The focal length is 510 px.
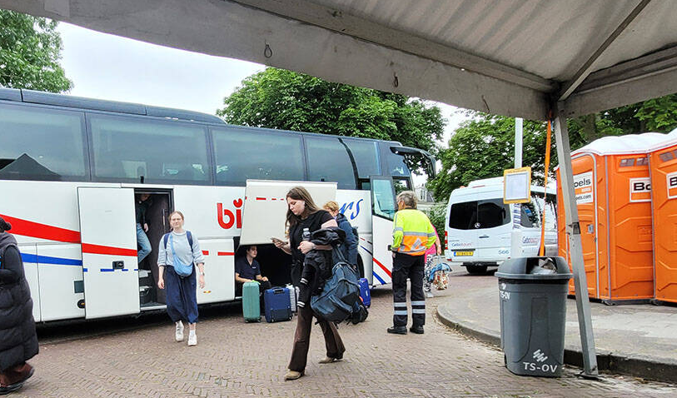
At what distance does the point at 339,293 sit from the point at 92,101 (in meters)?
6.00

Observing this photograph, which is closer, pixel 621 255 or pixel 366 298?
pixel 621 255

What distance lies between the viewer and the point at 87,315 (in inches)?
317

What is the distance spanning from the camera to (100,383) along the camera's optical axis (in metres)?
5.50

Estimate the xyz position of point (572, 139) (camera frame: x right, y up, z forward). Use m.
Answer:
(8.98, 2.29, 19.69)

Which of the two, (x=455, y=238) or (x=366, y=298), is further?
(x=455, y=238)

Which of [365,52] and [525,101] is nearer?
[365,52]

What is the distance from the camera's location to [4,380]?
17.0ft

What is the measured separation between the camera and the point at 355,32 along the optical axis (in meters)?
3.36

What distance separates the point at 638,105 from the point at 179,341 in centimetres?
1453

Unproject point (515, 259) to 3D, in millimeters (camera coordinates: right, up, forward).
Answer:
(1740, -592, 5039)

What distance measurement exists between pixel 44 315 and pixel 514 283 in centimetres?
686

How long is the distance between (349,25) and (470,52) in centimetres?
126

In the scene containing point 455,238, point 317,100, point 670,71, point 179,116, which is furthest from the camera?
point 317,100

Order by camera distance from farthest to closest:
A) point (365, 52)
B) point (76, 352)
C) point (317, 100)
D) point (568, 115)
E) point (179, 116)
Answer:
point (317, 100) → point (179, 116) → point (76, 352) → point (568, 115) → point (365, 52)

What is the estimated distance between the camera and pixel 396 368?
215 inches

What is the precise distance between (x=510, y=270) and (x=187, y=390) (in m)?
3.36

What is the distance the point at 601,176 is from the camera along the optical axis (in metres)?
8.36

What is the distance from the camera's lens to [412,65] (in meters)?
3.78

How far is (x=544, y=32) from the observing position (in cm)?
387

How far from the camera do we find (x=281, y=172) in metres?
10.5

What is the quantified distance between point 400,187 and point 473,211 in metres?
6.25

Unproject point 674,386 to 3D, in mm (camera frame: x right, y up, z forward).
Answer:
(2931, -1640, 4507)
